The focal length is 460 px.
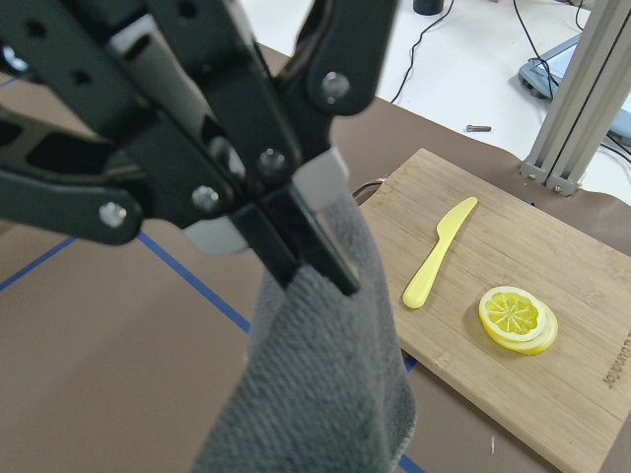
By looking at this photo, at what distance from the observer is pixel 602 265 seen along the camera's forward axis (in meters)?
0.481

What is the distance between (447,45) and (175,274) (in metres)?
0.787

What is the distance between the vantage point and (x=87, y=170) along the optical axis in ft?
0.366

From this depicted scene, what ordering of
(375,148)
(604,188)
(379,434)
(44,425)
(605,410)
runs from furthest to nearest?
(604,188)
(375,148)
(44,425)
(605,410)
(379,434)

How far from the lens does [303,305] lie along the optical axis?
0.397 ft

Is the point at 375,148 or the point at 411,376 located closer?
the point at 411,376

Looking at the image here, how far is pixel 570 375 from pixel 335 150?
0.399 m

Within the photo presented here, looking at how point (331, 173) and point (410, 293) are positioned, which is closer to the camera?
point (331, 173)

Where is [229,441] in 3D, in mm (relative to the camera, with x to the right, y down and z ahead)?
(-21, 50, 109)

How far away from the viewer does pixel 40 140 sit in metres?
0.107

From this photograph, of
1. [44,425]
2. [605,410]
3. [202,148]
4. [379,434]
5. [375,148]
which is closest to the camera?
[202,148]

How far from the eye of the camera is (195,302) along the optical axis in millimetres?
492

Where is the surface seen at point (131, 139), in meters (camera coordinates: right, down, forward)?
(-0.039, -0.020, 0.096)

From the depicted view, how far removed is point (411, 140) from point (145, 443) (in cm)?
48.9

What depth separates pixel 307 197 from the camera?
11.9 cm

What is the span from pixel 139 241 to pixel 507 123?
2.130 feet

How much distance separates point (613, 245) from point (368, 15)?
0.531 meters

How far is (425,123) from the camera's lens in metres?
0.662

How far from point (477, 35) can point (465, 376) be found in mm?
846

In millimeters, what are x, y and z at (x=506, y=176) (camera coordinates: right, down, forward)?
(243, -75, 585)

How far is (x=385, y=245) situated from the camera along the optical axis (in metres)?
0.509

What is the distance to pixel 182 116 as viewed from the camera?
0.330 ft
